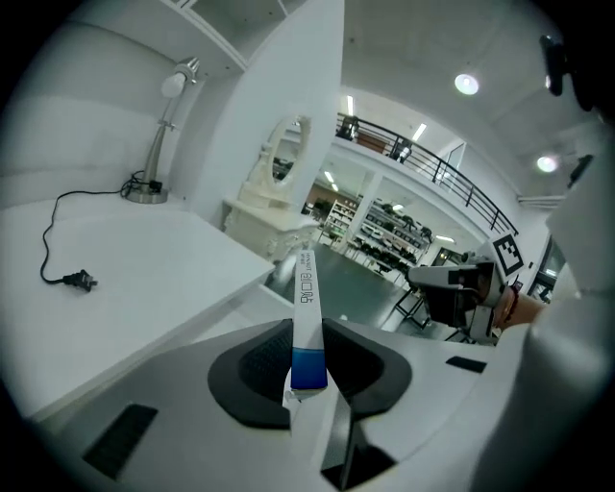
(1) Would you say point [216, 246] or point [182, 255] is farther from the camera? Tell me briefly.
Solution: Looks like point [216, 246].
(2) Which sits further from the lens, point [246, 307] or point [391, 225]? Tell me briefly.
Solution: It's point [391, 225].
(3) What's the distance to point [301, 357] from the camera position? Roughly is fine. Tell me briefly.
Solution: That's 82 mm.
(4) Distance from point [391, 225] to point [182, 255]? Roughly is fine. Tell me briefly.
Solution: roughly 4053 mm
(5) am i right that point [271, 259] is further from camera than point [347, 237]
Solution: no
